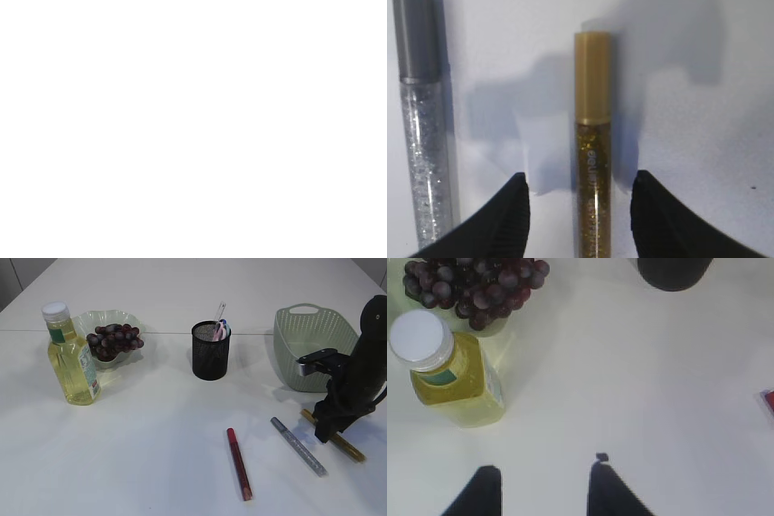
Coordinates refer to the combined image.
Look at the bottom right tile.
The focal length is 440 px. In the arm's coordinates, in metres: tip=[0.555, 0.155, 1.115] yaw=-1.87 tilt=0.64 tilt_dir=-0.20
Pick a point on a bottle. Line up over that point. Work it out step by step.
Bottle: at (449, 370)
Where the gripper would land: (563, 504)
Offset right in the image ~ -0.083 m
Offset up in the image ~ 0.096 m
Image right, in the arm's axes = (cos(yaw), sin(yaw)) = (cos(-1.87), sin(-1.87)) = (-0.295, -0.956)
Image up, in the arm's axes = (-sin(yaw), cos(yaw)) = (0.956, -0.295)
Move = offset right * image right + offset up * image up = -0.083 * (-0.295, -0.956) + 0.096 * (0.956, -0.295) = (0.116, 0.051) m
Target = tip + move = (0.555, 0.155) + (0.116, 0.051) = (0.671, 0.206) m
Length of the move = sqrt(0.116**2 + 0.051**2) = 0.127 m
Lined up to begin with (within 0.02 m)? 0.127 >= 0.02, so no
